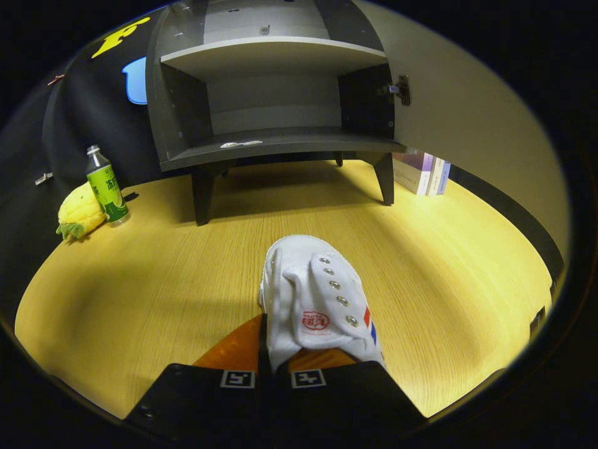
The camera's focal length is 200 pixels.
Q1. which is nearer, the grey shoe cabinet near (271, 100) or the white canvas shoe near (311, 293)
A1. the white canvas shoe

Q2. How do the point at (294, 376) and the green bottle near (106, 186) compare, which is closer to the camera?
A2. the point at (294, 376)

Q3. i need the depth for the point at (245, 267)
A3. 21.4 cm

